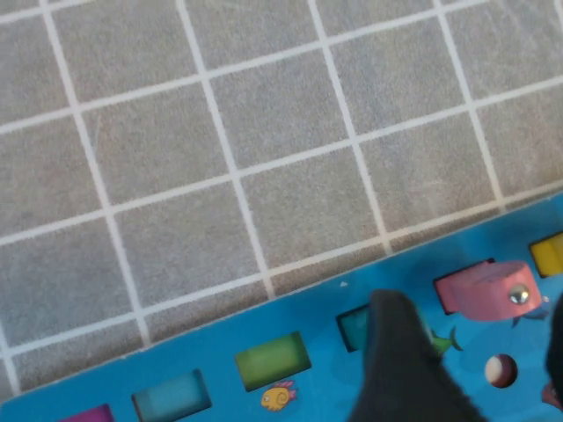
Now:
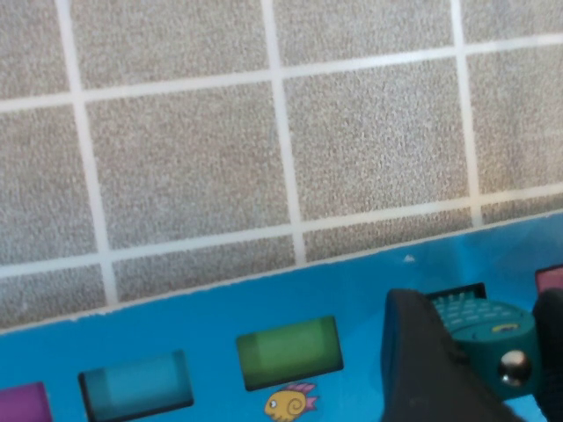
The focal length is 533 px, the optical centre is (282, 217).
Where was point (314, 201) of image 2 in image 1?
[274, 255]
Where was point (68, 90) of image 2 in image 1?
[100, 205]
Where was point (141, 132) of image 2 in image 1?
[151, 227]
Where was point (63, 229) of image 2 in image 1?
[109, 298]
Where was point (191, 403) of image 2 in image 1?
[210, 405]
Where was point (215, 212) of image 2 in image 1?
[208, 272]
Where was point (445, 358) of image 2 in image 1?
on the gripper
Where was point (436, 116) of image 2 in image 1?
[346, 186]
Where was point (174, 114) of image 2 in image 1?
[171, 212]
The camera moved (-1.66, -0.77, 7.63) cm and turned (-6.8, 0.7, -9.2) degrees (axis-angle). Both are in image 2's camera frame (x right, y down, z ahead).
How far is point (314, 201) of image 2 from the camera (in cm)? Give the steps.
Same point in image 1: (274, 255)
Lens distortion: small
Corrected for the turn = (274, 255) rotated by (6.8, -0.7, 9.2) degrees = (267, 190)
Disparity in x = 267 − 314 = -47 px
Pixels from centre = 267 − 282 = -15 px
Depth = (focal length × move right − pixels from centre × move ahead) / disparity = (533 × (-1.66) − (-15) × 7.63) / (-47) = (-884.78 − (-114.45)) / (-47) = -770.33 / (-47) = 16.4 cm
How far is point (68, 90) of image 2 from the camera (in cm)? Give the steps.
Same point in image 1: (100, 205)
Lens distortion: small
Corrected for the turn = (100, 205) rotated by (6.8, -0.7, 9.2) degrees = (100, 111)
Disparity in x = 100 − 68 = 32 px
Pixels from centre = 100 − 282 = -182 px
Depth = (focal length × move right − pixels from centre × move ahead) / disparity = (533 × (-1.66) − (-182) × 7.63) / 32 = (-884.78 − (-1388.66)) / 32 = 503.88 / 32 = 15.7 cm
